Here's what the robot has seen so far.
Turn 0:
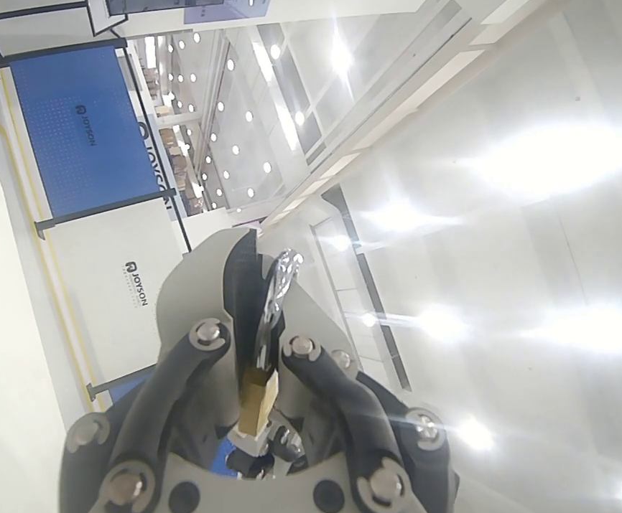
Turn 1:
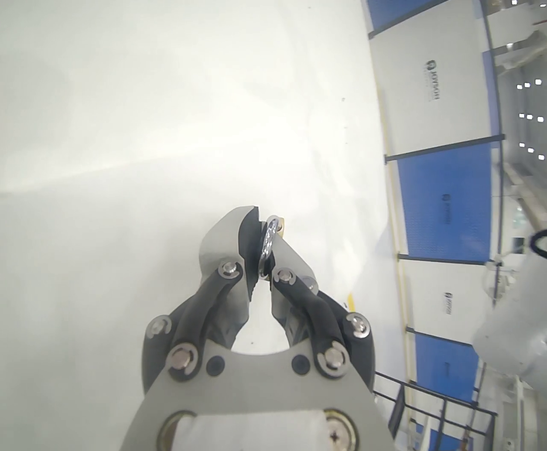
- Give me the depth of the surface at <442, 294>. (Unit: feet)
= 9.6
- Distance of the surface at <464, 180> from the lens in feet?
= 7.3
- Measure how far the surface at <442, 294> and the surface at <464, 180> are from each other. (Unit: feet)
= 5.7
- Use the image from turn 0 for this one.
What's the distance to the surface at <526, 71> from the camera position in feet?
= 18.8
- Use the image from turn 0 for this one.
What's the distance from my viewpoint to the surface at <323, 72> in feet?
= 22.6
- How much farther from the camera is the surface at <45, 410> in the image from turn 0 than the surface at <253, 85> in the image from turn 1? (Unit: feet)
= 1.0
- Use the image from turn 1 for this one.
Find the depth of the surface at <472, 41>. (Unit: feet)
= 5.5
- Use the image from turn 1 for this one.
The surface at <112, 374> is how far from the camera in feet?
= 0.4
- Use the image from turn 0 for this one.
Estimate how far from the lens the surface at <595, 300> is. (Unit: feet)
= 18.6
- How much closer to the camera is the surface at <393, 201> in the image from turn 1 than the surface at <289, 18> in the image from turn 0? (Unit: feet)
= 3.3
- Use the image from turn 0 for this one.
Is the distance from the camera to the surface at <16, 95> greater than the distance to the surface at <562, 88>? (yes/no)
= No
